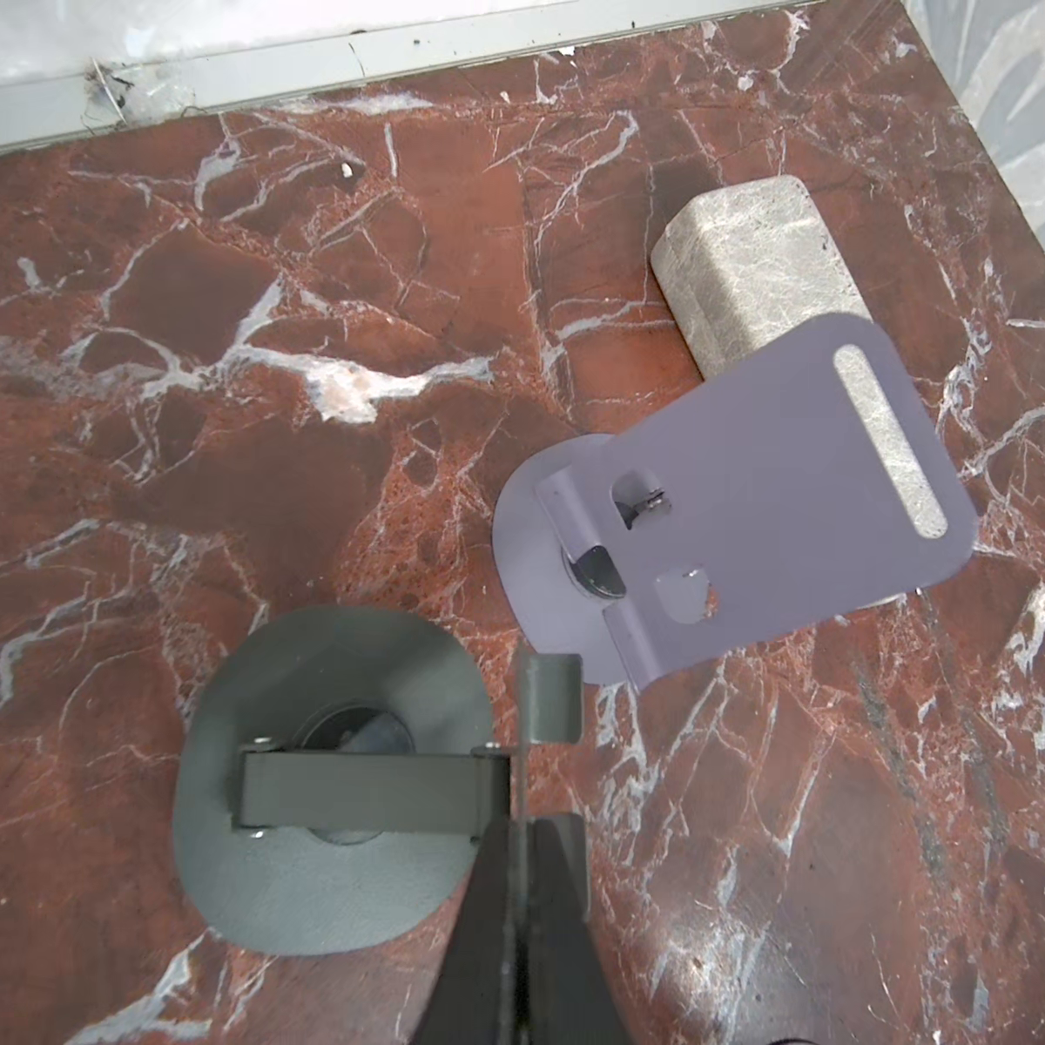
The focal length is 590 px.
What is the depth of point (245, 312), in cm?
18.8
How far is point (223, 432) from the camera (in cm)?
17.8
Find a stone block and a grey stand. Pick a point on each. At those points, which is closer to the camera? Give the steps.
Stone block: at (753, 261), depth ≈ 22.4 cm
Grey stand: at (273, 866), depth ≈ 14.5 cm
Compare the depths: 14.5 < 22.4
Answer: grey stand
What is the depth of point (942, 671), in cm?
25.9
